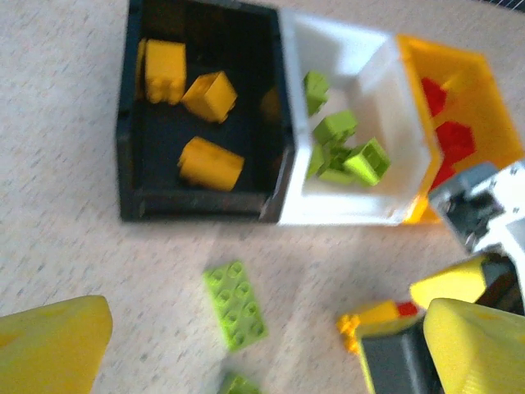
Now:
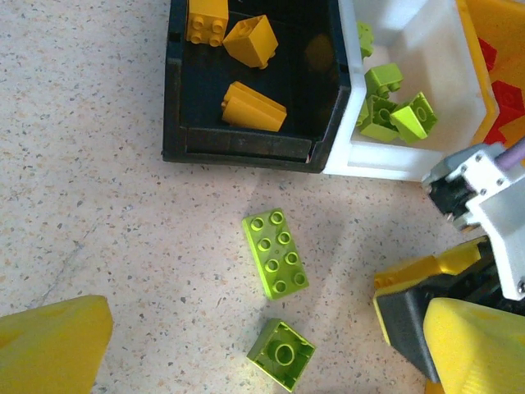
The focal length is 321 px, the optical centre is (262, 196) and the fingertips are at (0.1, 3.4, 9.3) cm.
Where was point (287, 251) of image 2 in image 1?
[246, 302]
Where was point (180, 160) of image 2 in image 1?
[139, 221]
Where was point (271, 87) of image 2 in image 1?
[231, 137]
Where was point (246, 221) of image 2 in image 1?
[206, 273]
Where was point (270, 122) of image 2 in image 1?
[226, 176]
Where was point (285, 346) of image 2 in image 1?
out of view
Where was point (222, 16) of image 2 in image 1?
[180, 76]
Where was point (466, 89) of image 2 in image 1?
[412, 136]
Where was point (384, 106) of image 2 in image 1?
[340, 152]
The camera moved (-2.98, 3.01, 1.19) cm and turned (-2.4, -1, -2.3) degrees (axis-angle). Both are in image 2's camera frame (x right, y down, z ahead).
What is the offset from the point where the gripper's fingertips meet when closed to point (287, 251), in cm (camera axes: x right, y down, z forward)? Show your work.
In image 1: (246, 302)
Lens distortion: small
Corrected for the turn = (246, 302) rotated by (2.4, 1, 2.3) degrees = (248, 287)
Parallax in x = 248 - 287 = -39 px
Pixels from centre = 248 - 262 = -14 px
Depth = (focal length × move right - pixels from centre × move ahead) / parallax = (321 × (-2.98) - (-14) × 1.19) / (-39) = (-956.58 - (-16.66)) / (-39) = -939.92 / (-39) = 24.1 cm
Right of the camera = (x - centre x) × depth / focal length = (287 - 262) × 24.1 / 321 = 1.9 cm
Down from the camera = (y - centre y) × depth / focal length = (251 - 196) × 24.1 / 321 = 4.1 cm
Offset = (right, down, depth) - fingertips = (1.9, 4.1, 24.1) - (0.1, 3.4, 9.3) = (1.8, 0.7, 14.8) cm
If I closed now, would that point be between the fingertips? no
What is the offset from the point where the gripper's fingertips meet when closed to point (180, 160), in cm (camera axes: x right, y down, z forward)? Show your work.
In image 1: (139, 221)
Lens distortion: small
Corrected for the turn = (139, 221) rotated by (2.4, 1, 2.3) degrees = (145, 203)
Parallax in y = 203 - 160 = 43 px
Pixels from centre = 203 - 196 = 7 px
Depth = (focal length × move down - pixels from centre × move ahead) / parallax = (321 × 3.01 - 7 × 1.19) / 43 = (966.21 - 8.33) / 43 = 957.88 / 43 = 22.3 cm
Right of the camera = (x - centre x) × depth / focal length = (180 - 262) × 22.3 / 321 = -5.7 cm
Down from the camera = (y - centre y) × depth / focal length = (160 - 196) × 22.3 / 321 = -2.5 cm
Offset = (right, down, depth) - fingertips = (-5.7, -2.5, 22.3) - (0.1, 3.4, 9.3) = (-5.8, -5.9, 13.0) cm
If I closed now, would that point be between the fingertips? no
